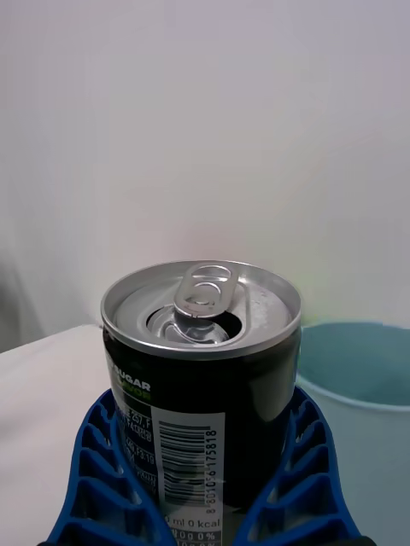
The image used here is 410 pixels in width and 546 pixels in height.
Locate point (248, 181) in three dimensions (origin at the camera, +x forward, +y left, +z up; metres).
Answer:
(0.520, -0.072, 0.146)

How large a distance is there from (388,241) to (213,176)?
0.293 meters

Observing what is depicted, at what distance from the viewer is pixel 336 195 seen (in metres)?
0.428

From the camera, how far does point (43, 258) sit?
3.855 ft

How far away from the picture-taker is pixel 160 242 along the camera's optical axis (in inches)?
28.25

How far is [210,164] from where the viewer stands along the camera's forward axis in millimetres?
564

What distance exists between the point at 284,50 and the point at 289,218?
21.7 cm

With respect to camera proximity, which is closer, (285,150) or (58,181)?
(285,150)

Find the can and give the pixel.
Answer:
[200,358]

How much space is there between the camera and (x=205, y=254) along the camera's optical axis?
2.073ft

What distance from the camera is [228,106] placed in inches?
20.00

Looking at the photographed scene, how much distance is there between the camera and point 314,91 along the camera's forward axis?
0.414m

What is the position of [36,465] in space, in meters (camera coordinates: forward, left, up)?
(0.497, 0.248, -0.285)

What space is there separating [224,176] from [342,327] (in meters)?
0.303

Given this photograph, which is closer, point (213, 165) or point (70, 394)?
point (213, 165)

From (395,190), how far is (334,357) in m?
0.205

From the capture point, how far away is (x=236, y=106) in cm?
50.0

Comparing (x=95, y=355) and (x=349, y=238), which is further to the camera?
(x=95, y=355)
